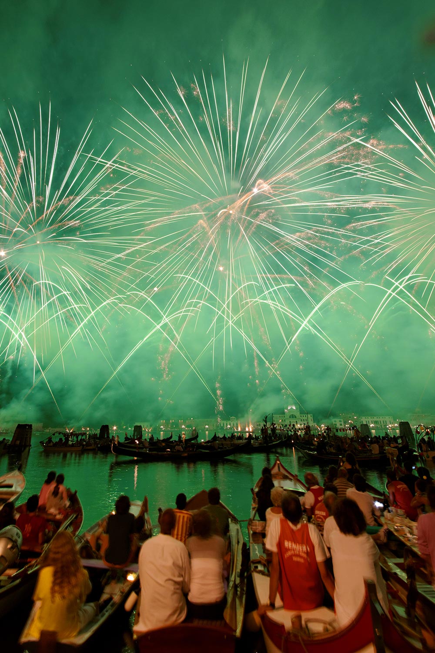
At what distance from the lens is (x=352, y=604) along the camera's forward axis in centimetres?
322

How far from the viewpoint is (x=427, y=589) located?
489cm

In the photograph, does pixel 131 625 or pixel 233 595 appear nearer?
pixel 233 595

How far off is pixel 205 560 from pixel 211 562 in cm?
8

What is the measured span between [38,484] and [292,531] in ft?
84.6

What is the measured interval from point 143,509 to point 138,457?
127 ft

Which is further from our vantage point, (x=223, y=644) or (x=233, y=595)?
(x=233, y=595)

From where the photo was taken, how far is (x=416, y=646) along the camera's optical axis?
2951 millimetres

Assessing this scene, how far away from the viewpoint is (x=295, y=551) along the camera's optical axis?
11.9ft

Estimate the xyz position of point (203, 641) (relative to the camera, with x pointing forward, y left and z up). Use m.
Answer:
(3.18, 0.13, -2.96)

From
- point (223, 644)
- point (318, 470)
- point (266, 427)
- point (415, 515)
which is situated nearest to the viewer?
point (223, 644)

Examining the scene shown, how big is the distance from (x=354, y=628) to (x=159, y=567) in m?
1.87

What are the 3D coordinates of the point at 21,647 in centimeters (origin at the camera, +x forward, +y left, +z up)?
(525, 306, -501)

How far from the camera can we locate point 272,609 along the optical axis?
12.4 ft

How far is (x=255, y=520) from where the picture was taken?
7.59 meters

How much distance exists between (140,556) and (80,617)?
1.53 meters

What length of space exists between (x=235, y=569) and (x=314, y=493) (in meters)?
2.51

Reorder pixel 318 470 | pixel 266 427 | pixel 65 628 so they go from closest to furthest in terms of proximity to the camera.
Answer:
pixel 65 628 < pixel 318 470 < pixel 266 427

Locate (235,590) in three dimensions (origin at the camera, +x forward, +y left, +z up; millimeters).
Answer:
(5301, -291, -4148)

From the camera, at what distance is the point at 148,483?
25094 mm

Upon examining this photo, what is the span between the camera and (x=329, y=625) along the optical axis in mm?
3383

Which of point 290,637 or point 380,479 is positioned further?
point 380,479

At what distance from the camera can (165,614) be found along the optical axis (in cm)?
347
